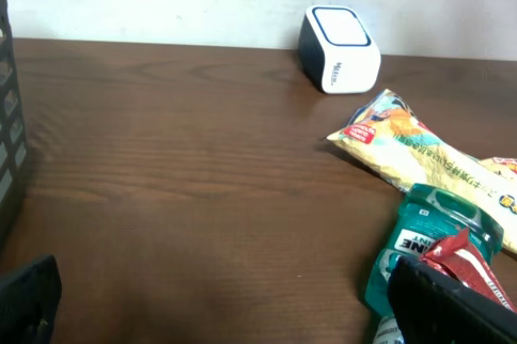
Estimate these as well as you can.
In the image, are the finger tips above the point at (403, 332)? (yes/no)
yes

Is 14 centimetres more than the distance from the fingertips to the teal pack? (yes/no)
no

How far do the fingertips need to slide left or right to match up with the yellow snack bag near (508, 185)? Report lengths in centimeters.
24.8 centimetres right

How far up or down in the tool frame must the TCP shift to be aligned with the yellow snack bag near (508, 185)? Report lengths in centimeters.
8.3 centimetres down

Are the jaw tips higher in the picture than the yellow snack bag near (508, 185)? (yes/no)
no

